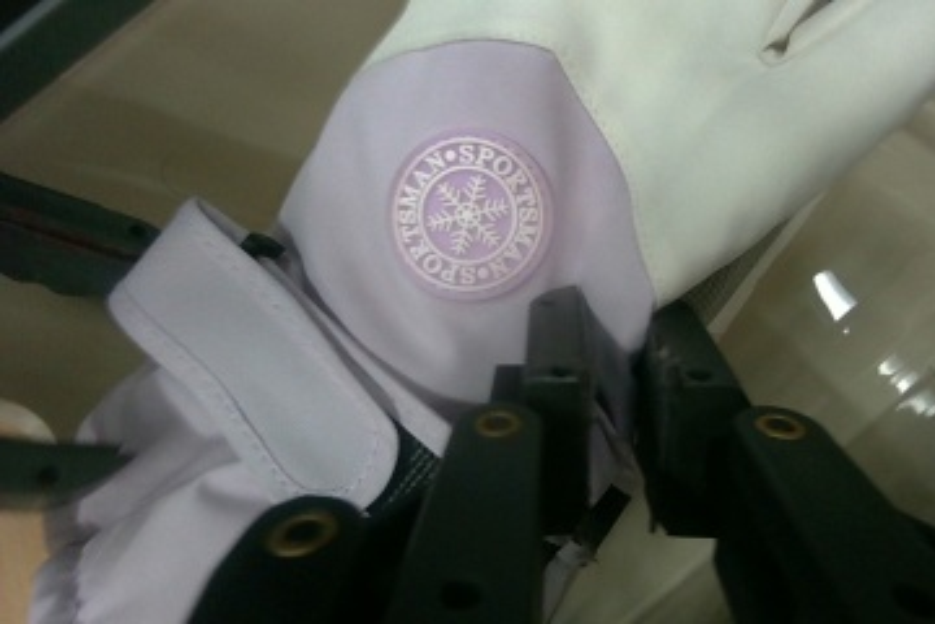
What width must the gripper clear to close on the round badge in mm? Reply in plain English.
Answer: I'd estimate 23 millimetres.
